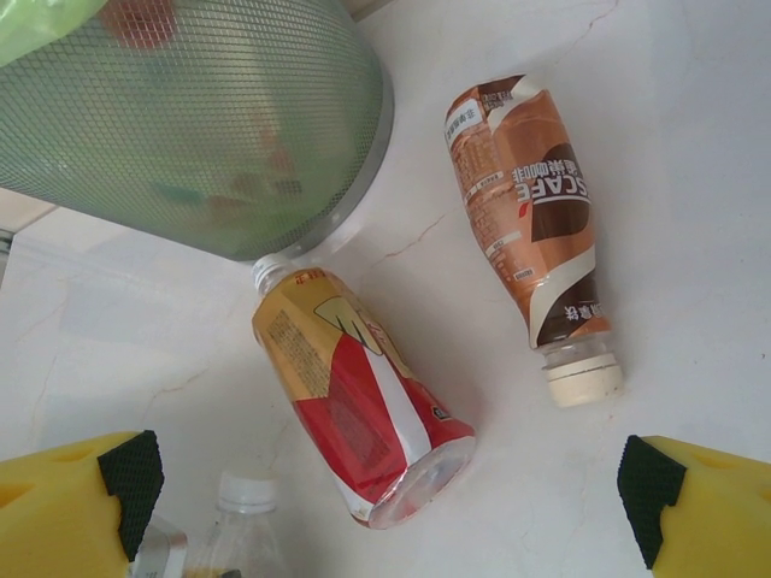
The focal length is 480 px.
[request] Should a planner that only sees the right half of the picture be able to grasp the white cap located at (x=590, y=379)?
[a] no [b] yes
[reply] [b] yes
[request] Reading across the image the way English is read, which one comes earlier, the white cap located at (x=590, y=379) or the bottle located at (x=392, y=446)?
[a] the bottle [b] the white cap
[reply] [a] the bottle
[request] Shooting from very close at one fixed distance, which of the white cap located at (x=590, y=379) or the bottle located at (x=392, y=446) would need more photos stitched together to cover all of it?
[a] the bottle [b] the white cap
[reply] [a] the bottle
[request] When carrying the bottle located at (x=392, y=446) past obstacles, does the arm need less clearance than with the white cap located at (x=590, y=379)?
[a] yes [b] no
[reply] [b] no
